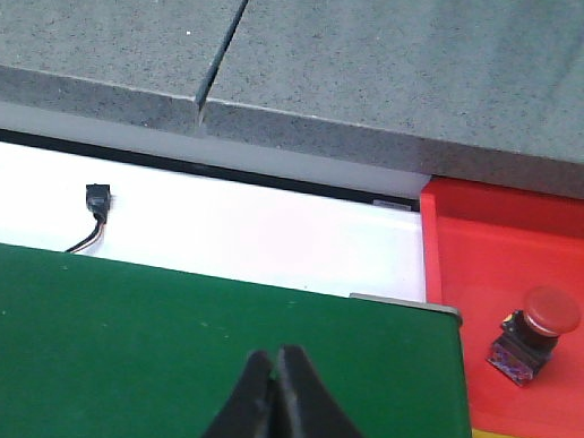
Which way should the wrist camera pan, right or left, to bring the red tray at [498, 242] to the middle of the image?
right

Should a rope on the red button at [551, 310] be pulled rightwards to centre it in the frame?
no

